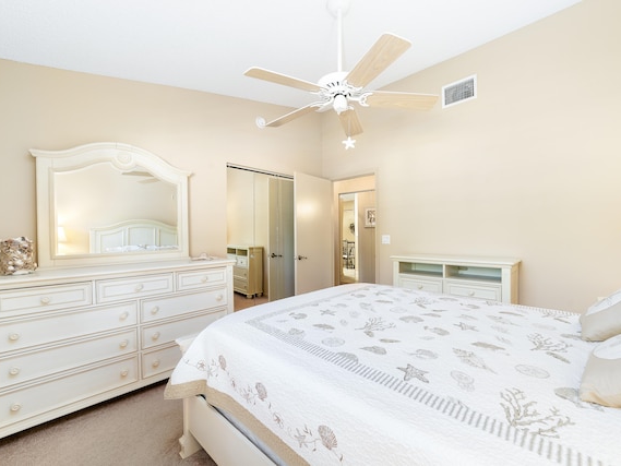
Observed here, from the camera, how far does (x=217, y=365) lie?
135 centimetres

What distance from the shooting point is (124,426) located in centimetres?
194

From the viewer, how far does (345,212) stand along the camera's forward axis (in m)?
5.93

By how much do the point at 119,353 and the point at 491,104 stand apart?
12.4 ft

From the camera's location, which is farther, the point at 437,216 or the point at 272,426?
the point at 437,216

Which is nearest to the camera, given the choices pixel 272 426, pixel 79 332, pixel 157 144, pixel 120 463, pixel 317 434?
pixel 317 434

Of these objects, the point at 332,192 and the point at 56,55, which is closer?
the point at 56,55

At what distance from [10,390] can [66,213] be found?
1257mm

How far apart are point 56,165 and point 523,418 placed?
125 inches

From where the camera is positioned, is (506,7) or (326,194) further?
(326,194)

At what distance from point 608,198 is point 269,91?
321 cm

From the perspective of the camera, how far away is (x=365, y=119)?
3.67m

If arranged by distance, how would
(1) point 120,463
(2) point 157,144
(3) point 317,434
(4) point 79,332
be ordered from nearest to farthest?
(3) point 317,434
(1) point 120,463
(4) point 79,332
(2) point 157,144

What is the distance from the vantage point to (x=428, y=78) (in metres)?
3.03

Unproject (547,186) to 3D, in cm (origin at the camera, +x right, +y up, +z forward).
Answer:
(199, 39, 236)

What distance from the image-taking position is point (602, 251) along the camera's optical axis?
2126 mm

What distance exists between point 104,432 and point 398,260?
8.77 feet

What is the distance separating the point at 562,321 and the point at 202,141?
10.8 feet

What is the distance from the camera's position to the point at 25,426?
6.07ft

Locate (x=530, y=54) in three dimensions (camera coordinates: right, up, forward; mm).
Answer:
(1886, 1528, 2409)

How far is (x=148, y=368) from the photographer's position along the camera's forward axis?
2.33m

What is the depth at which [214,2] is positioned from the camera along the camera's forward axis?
1968 millimetres

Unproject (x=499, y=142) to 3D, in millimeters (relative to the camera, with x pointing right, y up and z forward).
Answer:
(1751, 838, 2621)
